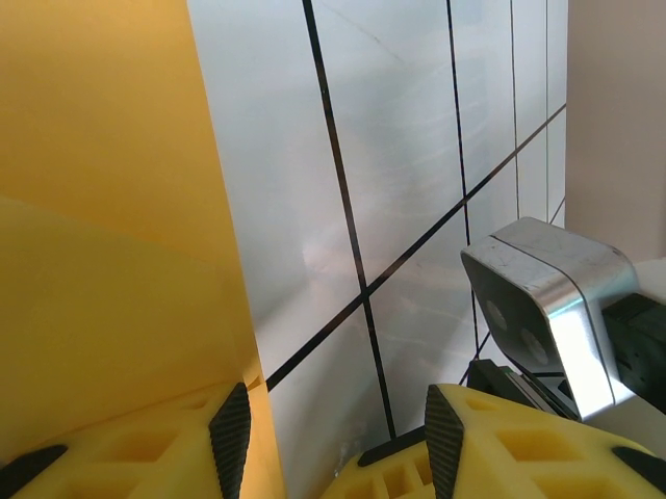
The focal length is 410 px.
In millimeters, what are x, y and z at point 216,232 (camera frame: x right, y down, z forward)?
(-25, -4, 90)

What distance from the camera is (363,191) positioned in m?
0.14

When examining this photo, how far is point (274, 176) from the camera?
0.11 meters

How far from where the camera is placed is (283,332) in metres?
0.12

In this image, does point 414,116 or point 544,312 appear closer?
point 544,312

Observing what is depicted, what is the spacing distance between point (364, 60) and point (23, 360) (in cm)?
12.3

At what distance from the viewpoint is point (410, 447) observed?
13.5 cm

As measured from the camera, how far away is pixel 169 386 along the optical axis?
8.3 cm

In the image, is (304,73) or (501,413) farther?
(304,73)

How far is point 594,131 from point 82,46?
541 mm

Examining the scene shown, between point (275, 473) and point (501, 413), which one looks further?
point (275, 473)

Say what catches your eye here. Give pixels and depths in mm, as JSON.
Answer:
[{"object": "paper", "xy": [104, 208], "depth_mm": 71}]

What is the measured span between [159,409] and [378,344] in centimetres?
9.6

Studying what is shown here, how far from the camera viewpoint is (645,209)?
0.48 meters

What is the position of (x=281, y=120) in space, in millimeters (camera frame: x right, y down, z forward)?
(-13, -35, 108)

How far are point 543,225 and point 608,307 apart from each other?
0.109ft

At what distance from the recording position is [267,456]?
0.11 metres

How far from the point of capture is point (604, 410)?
0.10m
